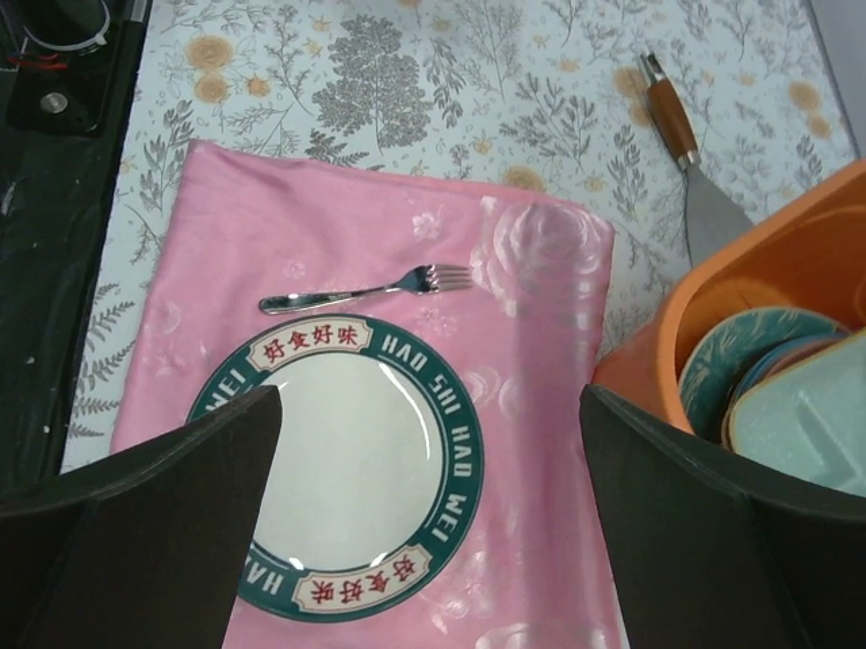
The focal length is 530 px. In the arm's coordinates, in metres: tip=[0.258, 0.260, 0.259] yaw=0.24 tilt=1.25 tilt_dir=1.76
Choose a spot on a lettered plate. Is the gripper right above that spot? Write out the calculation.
Lettered plate: at (374, 490)
Going straight down, the gripper lands at: (379, 479)
Offset right in the picture ≈ -0.004 m
Offset up in the picture ≈ -0.006 m
Picture right, in the arm's axes = (cos(yaw), sin(yaw)) = (cos(0.24), sin(0.24)) = (0.971, 0.238)
Picture up, in the arm's axes = (-sin(yaw), cos(yaw)) = (-0.238, 0.971)
Move = offset right × picture right + offset up × picture up = -0.004 × (0.971, 0.238) + (-0.006) × (-0.238, 0.971) = (-0.002, -0.007) m
Goal = tip + move = (0.258, 0.260) + (-0.002, -0.007) = (0.256, 0.253) m
Length of the move = √((-0.002)² + (-0.007)²) = 0.007 m
Lined up (within 0.02 m)? 0.007 < 0.02, so yes
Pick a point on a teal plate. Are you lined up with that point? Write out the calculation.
Teal plate: at (740, 338)
Going straight down, the gripper lands at: (379, 479)
Offset right in the picture ≈ 0.259 m
Offset up in the picture ≈ 0.099 m
Picture right, in the arm's axes = (cos(yaw), sin(yaw)) = (cos(0.24), sin(0.24)) = (0.971, 0.238)
Picture up, in the arm's axes = (-sin(yaw), cos(yaw)) = (-0.238, 0.971)
Move = offset right × picture right + offset up × picture up = 0.259 × (0.971, 0.238) + 0.099 × (-0.238, 0.971) = (0.228, 0.158) m
Goal = tip + move = (0.258, 0.260) + (0.228, 0.158) = (0.486, 0.418) m
Length of the move = √(0.228² + 0.158²) = 0.277 m
Lined up (within 0.02 m)? 0.277 ≥ 0.02, so no
